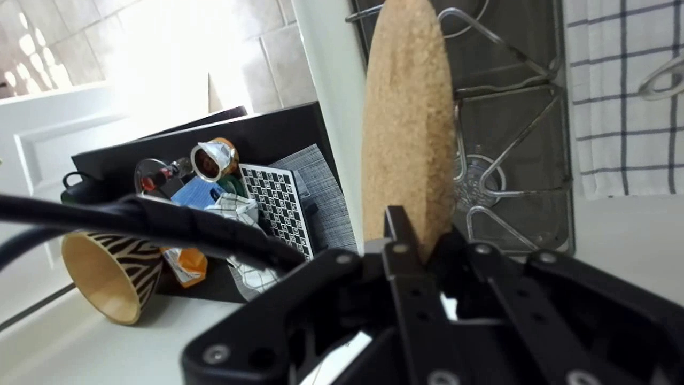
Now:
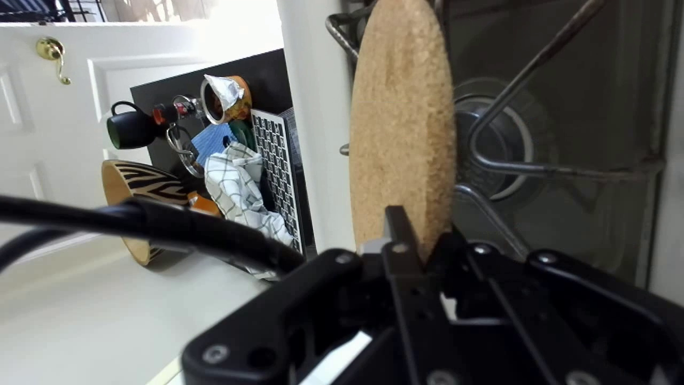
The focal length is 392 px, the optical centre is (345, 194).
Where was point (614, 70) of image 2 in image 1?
[544, 141]
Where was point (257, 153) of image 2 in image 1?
[249, 198]
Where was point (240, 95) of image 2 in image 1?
[232, 154]
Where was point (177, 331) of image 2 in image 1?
hidden
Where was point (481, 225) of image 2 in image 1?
[488, 225]
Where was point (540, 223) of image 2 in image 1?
[517, 217]
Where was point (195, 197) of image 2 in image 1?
[174, 248]
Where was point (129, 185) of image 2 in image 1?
[109, 251]
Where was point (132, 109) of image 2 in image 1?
[84, 177]
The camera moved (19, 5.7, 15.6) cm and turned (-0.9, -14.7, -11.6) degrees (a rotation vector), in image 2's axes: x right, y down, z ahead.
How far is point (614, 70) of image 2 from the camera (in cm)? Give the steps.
Match in image 1: (544, 141)
Lens distortion: small
Without the rotation = (544, 141) rotated by (0.9, 14.7, 11.6) degrees = (702, 185)
Shift in y = 185 − 70 = 115 px
Pixels from centre = 185 − 194 = -9 px
Depth = (focal length × move down − pixels from centre × move ahead) ÷ shift = (392 × 5.7 − (-9) × 15.6) ÷ 115 = (2234.4 − (-140.4)) ÷ 115 = 2374.8 ÷ 115 = 20.7 cm
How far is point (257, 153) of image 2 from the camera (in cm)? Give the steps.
Match in image 1: (249, 198)
Lens distortion: small
Without the rotation = (249, 198) rotated by (0.9, 14.7, 11.6) degrees = (352, 183)
Shift in x = 352 − 257 = 95 px
Pixels from centre = 352 − 345 = 7 px
Depth = (focal length × move right − pixels from centre × move ahead) ÷ shift = (392 × 19 − 7 × 15.6) ÷ 95 = (7448 − 109.2) ÷ 95 = 7338.8 ÷ 95 = 77.3 cm
